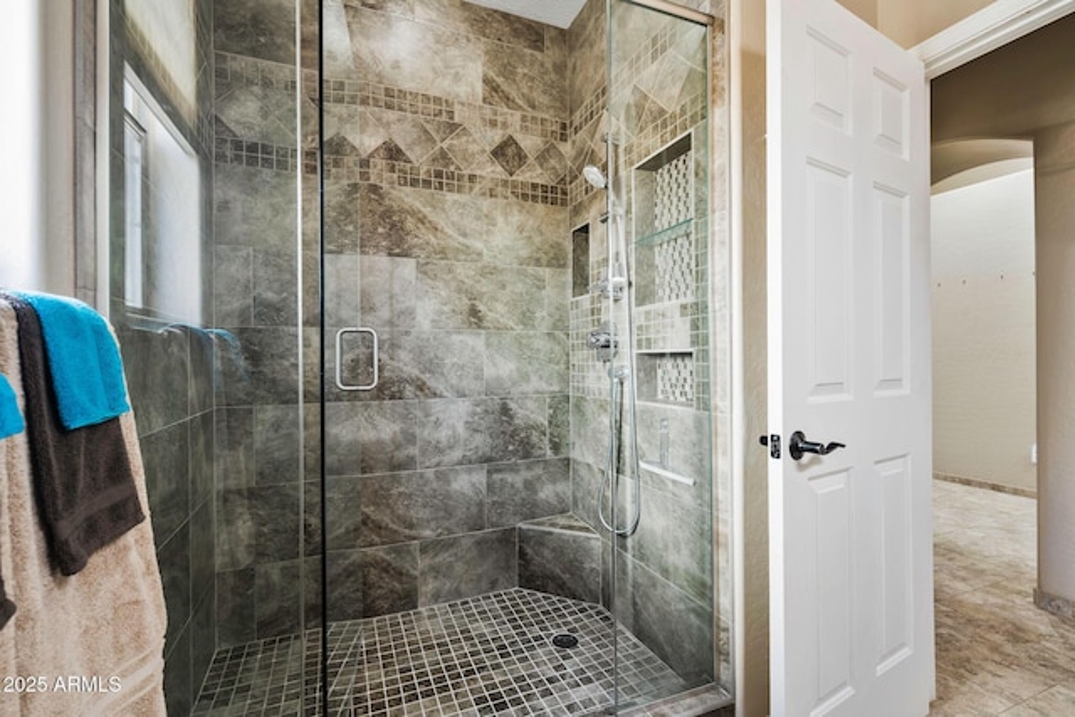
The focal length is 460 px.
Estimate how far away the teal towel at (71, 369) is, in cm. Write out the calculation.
Endpoints: (40, 292), (98, 424)
True size ≈ 21.0 cm
Apparent size = √((98 − 40)² + (424 − 292)²) = 144 px
Depth = focal length × true size ÷ apparent size = 460 × 21.0 ÷ 144 = 67.1 cm
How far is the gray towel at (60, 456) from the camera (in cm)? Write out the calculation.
Endpoints: (11, 297), (82, 570)
True size ≈ 38.3 cm
Apparent size = √((82 − 11)² + (570 − 297)²) = 282 px
Depth = focal length × true size ÷ apparent size = 460 × 38.3 ÷ 282 = 62.5 cm
